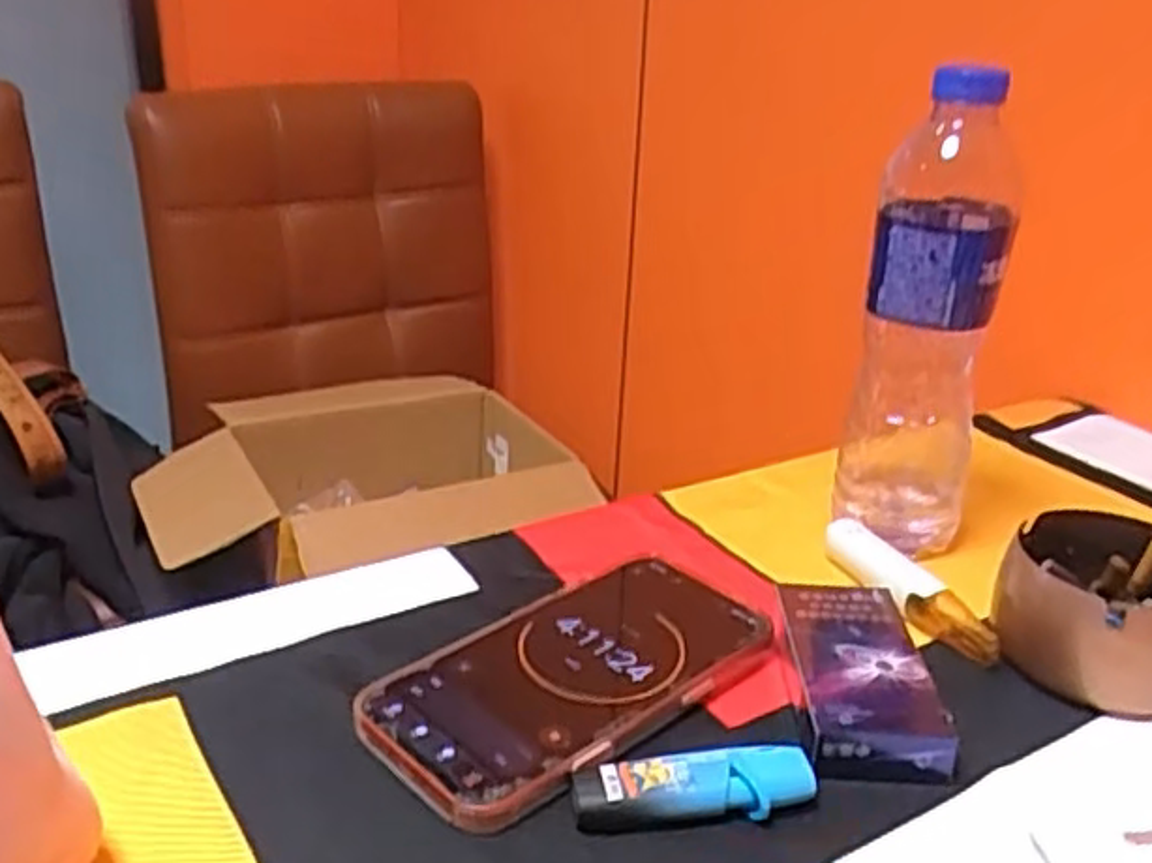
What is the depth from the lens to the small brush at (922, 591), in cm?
49.5
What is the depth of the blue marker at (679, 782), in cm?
37.6
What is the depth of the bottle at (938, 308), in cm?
51.5
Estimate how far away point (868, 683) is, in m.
0.418
